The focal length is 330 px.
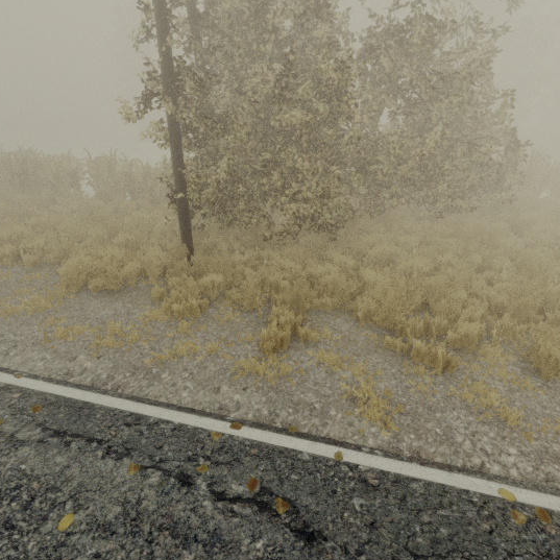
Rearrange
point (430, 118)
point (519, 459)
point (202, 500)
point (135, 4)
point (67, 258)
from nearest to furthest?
point (202, 500) < point (519, 459) < point (67, 258) < point (430, 118) < point (135, 4)

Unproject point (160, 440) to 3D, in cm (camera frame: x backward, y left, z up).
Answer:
(-370, 139, -186)

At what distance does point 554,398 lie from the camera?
15.1ft

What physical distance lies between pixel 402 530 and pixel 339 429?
4.13ft

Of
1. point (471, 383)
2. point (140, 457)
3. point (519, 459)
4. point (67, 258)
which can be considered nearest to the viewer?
point (140, 457)

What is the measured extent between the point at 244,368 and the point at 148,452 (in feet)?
6.04

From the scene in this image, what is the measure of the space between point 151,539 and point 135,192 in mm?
13326

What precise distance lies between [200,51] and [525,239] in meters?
9.82

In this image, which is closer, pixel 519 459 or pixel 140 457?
pixel 140 457

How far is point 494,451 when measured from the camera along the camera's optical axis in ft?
12.7

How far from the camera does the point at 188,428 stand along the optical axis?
3.88m

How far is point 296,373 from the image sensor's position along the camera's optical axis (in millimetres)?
4978

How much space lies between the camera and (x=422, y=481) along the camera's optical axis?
132 inches

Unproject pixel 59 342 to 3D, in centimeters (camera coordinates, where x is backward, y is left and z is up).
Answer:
(-558, 381, -109)

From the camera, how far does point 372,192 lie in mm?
9248

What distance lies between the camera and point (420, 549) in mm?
2783

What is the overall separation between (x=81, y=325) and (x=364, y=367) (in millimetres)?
5089

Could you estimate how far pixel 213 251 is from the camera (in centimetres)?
887

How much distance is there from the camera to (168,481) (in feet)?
10.7

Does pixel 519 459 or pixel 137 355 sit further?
pixel 137 355

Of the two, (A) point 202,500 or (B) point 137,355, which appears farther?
(B) point 137,355

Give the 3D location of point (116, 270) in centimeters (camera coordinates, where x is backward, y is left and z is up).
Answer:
(-705, 352, 18)

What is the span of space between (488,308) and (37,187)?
18.9 metres
